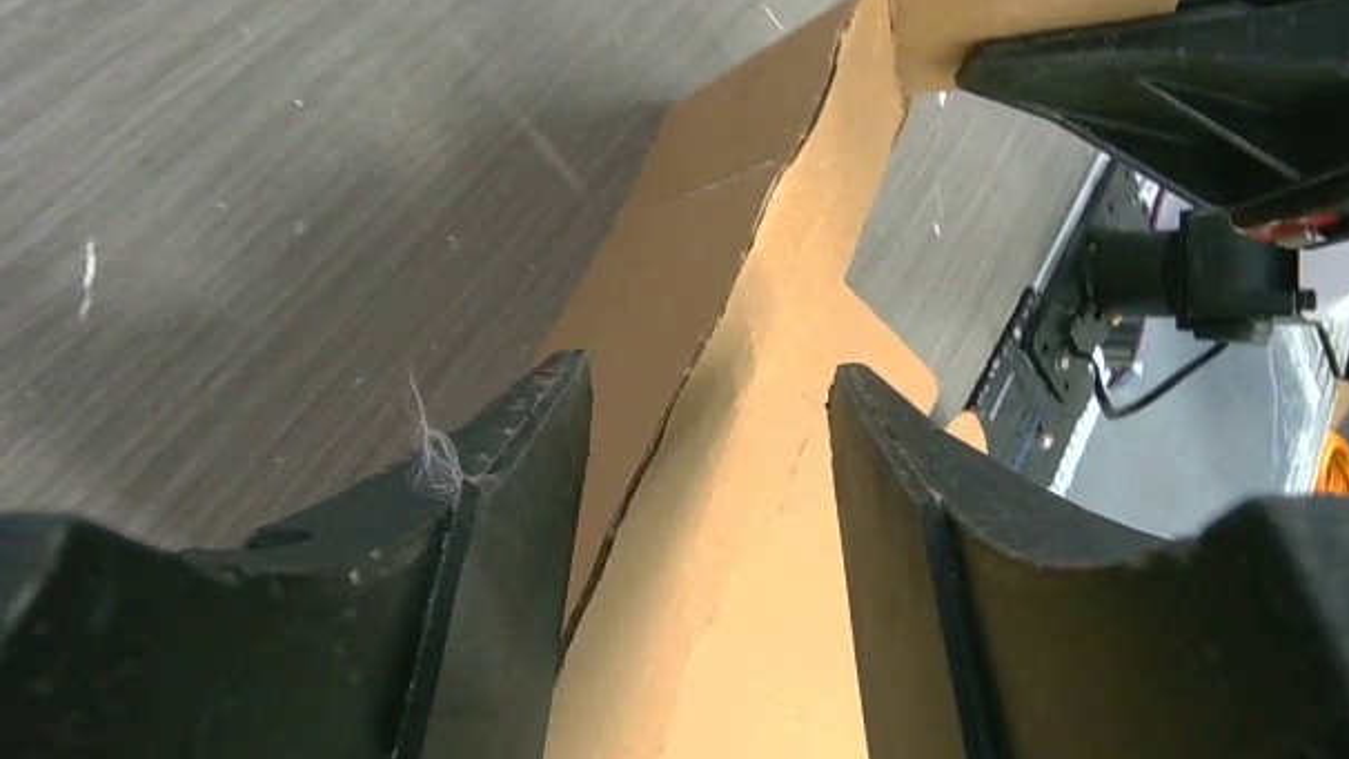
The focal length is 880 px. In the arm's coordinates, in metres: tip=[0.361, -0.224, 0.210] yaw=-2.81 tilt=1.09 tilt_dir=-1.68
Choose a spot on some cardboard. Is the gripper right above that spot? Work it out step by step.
Cardboard: at (715, 314)
Spot straight below the gripper: (700, 363)
Error right in the image ≈ 0.007 m
Error up in the image ≈ 0.008 m
Image right, in the arm's axes = (cos(yaw), sin(yaw)) = (cos(-2.81), sin(-2.81)) = (-0.946, -0.326)
Image up, in the arm's axes = (-sin(yaw), cos(yaw)) = (0.326, -0.946)
Move = error right · image right + error up · image up = 0.007 · (-0.946, -0.326) + 0.008 · (0.326, -0.946) = (-0.004, -0.010) m
Goal = tip + move = (0.361, -0.224) + (-0.004, -0.010) = (0.357, -0.234) m
Length of the move = √((-0.004)² + (-0.010)²) = 0.011 m
Lined up (within 0.02 m)? 0.011 < 0.02, so yes
